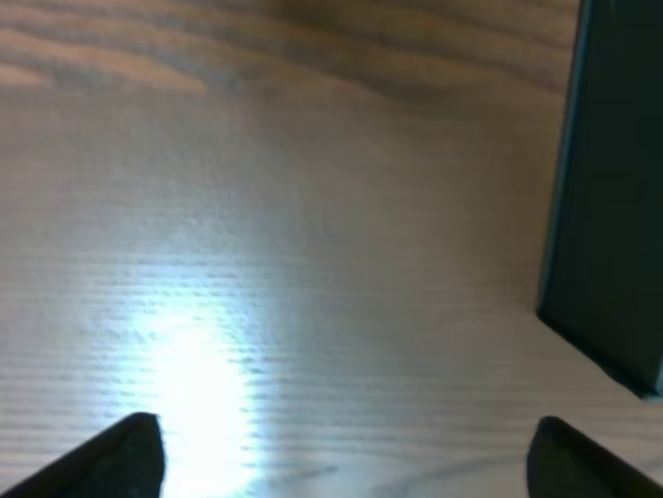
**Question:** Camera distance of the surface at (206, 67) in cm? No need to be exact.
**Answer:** The surface at (206, 67) appears at a camera distance of 21 cm.

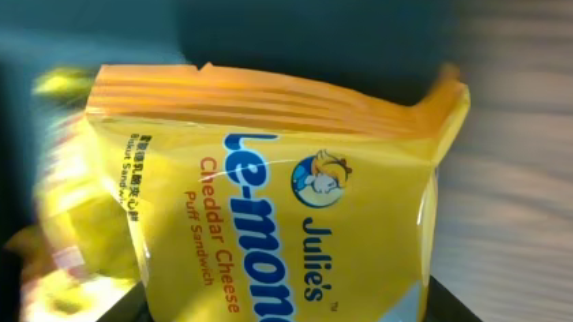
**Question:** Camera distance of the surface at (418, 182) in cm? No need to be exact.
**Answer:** The surface at (418, 182) appears at a camera distance of 7 cm.

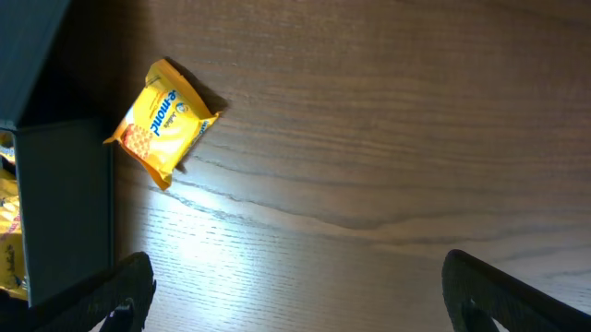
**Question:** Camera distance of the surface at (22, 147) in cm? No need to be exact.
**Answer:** The surface at (22, 147) appears at a camera distance of 17 cm.

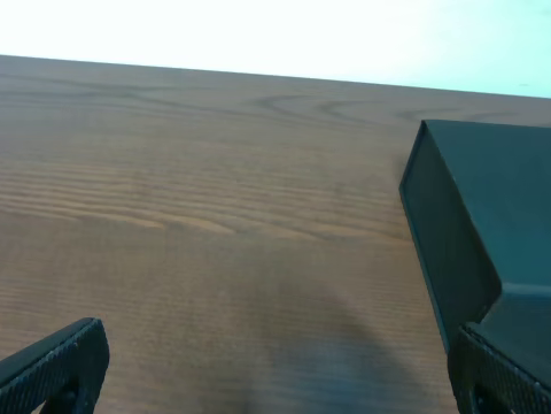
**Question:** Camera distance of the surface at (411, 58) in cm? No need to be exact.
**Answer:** The surface at (411, 58) appears at a camera distance of 58 cm.

